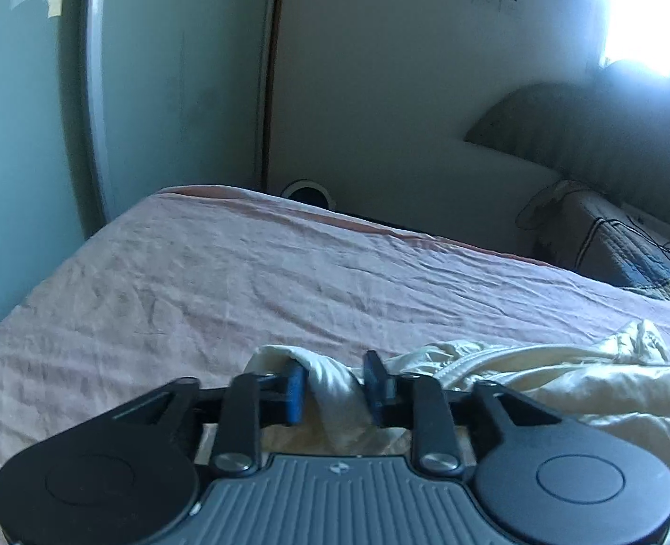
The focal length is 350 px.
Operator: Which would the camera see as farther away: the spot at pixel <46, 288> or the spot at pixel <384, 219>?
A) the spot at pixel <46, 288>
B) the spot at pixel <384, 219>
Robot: B)
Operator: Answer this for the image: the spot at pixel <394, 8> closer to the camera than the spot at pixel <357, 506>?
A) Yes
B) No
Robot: B)
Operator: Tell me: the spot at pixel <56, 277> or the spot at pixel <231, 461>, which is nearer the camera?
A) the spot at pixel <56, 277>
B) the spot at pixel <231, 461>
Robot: B)
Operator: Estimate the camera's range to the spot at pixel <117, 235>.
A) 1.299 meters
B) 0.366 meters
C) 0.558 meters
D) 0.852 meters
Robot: B)
